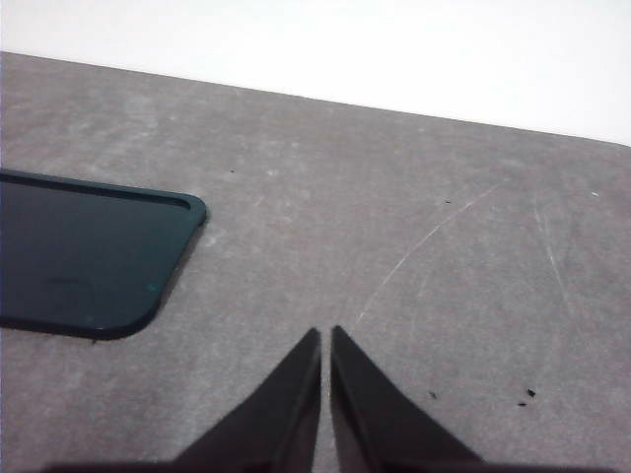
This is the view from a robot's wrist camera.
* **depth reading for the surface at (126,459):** 0.202 m.
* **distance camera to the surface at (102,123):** 0.502 m.
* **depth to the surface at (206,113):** 0.573 m.
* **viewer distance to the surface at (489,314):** 0.320 m.
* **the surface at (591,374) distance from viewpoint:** 0.285 m.
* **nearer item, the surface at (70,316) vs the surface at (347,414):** The surface at (347,414).
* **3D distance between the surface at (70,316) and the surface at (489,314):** 0.273 m.
